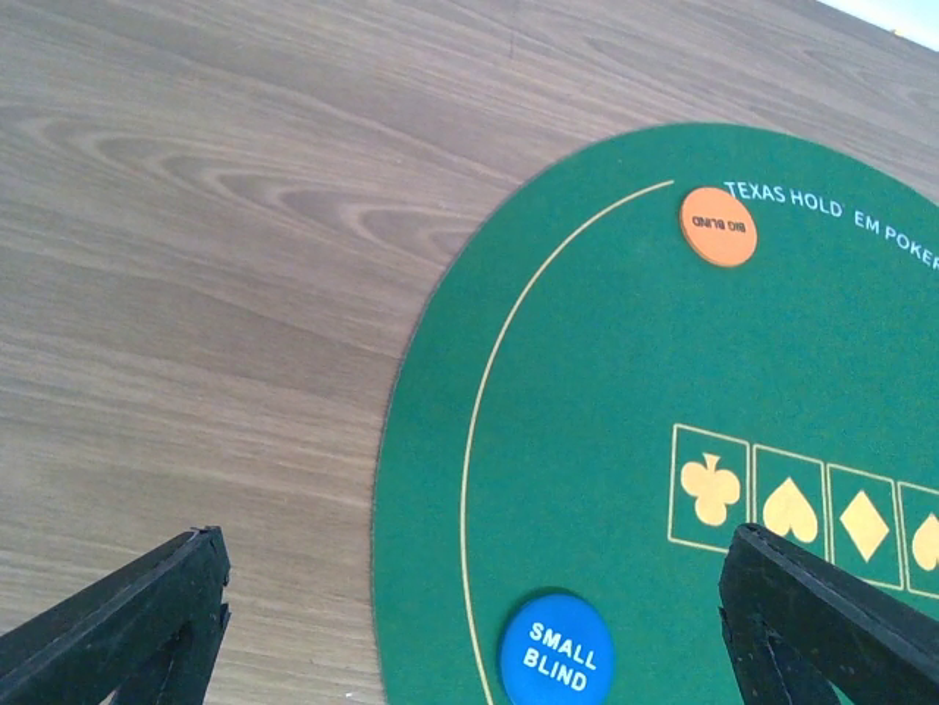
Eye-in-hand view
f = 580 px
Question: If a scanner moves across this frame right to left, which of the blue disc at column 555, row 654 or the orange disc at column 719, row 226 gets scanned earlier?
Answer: the orange disc

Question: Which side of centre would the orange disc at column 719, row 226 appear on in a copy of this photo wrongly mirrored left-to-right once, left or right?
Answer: left

